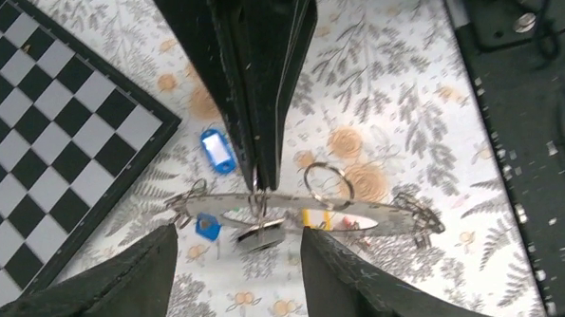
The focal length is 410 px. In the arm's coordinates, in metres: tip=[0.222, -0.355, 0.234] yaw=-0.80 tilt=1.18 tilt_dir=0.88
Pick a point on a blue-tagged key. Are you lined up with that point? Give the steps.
Blue-tagged key: at (214, 141)
Where the gripper would land if it went straight down: (303, 279)
Offset right in the image ≈ -0.078 m
Offset up in the image ≈ 0.130 m
Image right, in the arm's axes = (cos(yaw), sin(yaw)) = (cos(-0.80), sin(-0.80)) = (0.697, -0.717)
Image up, in the arm's axes = (-sin(yaw), cos(yaw)) = (0.717, 0.697)
Move = offset right × image right + offset up × image up = -0.078 × (0.697, -0.717) + 0.130 × (0.717, 0.697) = (0.039, 0.147) m
Target = tip + move = (0.222, -0.355) + (0.039, 0.147) = (0.261, -0.208) m
Length of the move = √(0.039² + 0.147²) = 0.152 m
Lined up (within 0.02 m)? 0.152 ≥ 0.02, so no
